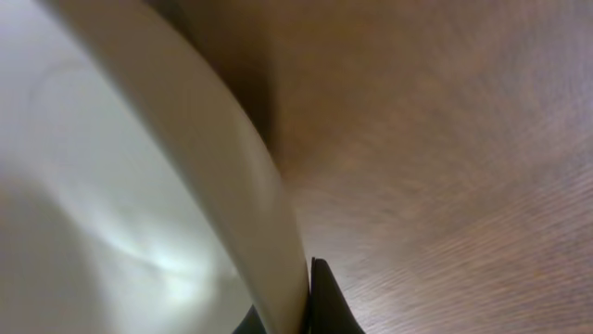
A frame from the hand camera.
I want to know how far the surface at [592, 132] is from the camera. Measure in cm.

9.0 centimeters

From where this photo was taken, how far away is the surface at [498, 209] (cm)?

11.0 centimeters

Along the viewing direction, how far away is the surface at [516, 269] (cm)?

11.8 centimeters

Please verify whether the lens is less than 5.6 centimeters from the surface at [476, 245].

No

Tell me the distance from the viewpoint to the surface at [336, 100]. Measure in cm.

11.1 centimeters

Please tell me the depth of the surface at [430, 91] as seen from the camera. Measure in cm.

9.9 centimeters

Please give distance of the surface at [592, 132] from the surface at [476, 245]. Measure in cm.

5.4 centimeters

